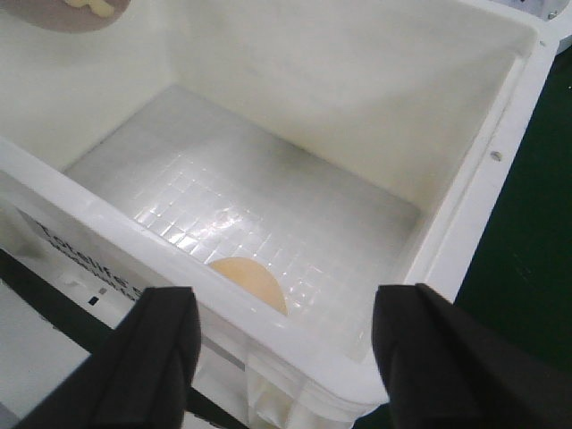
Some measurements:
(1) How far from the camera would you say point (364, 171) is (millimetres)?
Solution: 474 millimetres
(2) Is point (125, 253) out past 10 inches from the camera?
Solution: no
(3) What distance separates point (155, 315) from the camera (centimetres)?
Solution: 9.5 centimetres
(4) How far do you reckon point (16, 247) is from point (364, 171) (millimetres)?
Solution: 329 millimetres
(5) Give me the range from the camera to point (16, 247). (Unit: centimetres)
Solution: 35.6 centimetres
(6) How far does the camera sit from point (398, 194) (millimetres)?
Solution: 467 millimetres
